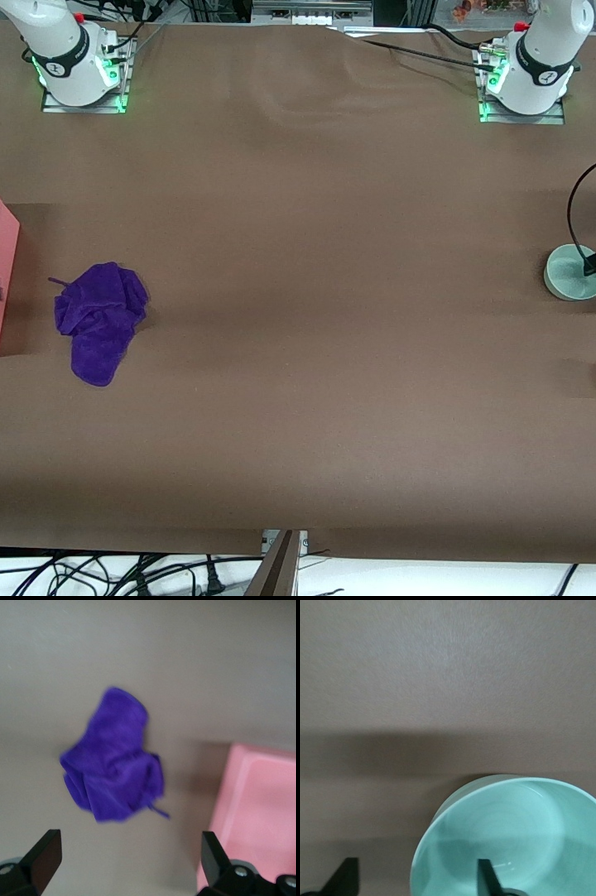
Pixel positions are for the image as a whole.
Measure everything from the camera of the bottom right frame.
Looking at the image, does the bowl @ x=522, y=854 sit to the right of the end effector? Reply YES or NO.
YES.
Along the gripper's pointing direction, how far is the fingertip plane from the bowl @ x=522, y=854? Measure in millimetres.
Around 34 mm forward.
